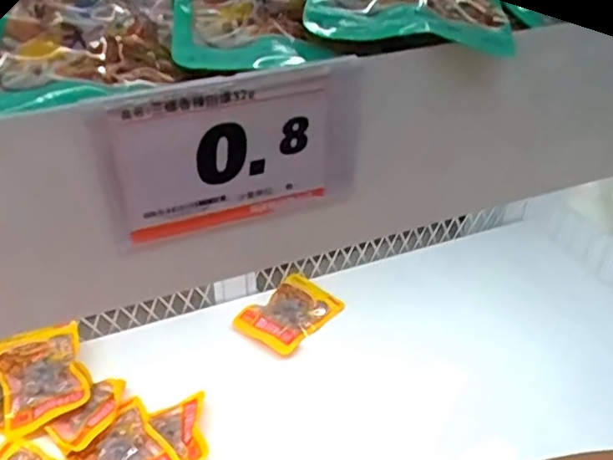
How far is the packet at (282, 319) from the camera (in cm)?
75.4
